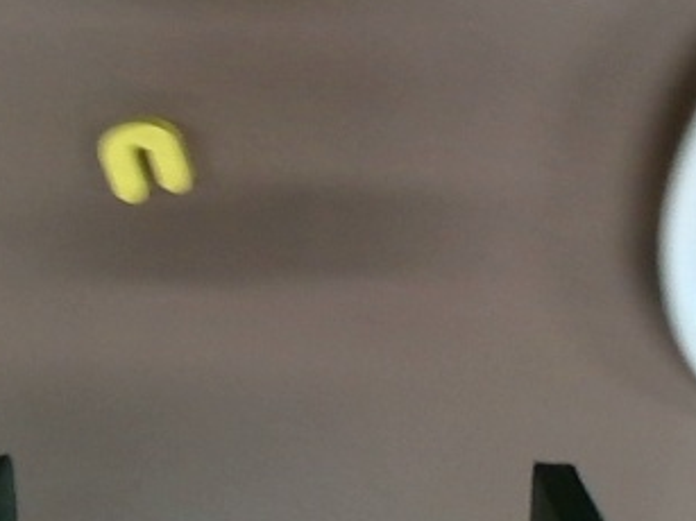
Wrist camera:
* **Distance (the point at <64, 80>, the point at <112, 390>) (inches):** 4.5
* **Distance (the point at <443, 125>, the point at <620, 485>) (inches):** 6.4
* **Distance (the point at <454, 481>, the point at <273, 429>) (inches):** 2.8
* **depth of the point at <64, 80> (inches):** 10.3
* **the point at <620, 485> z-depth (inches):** 13.6
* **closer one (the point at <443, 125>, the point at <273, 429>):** point at <443, 125>
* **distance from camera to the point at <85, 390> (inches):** 12.4
